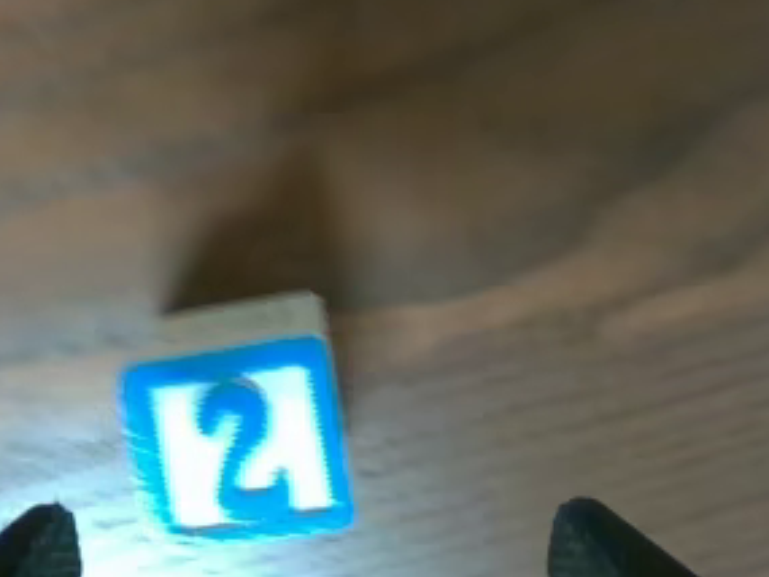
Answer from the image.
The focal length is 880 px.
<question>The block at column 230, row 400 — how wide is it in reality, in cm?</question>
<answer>About 3.0 centimetres across.</answer>
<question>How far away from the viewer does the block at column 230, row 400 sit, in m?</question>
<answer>Maybe 0.124 metres.</answer>
